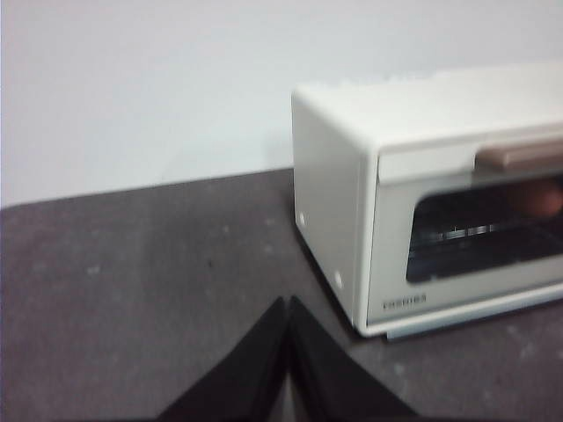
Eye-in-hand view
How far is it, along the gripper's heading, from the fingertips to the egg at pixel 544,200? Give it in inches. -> roughly 8.1 in
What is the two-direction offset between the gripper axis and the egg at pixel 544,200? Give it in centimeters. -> right 20.8 cm; down 3.5 cm
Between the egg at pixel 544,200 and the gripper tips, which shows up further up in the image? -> the egg at pixel 544,200
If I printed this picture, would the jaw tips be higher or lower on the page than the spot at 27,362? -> higher
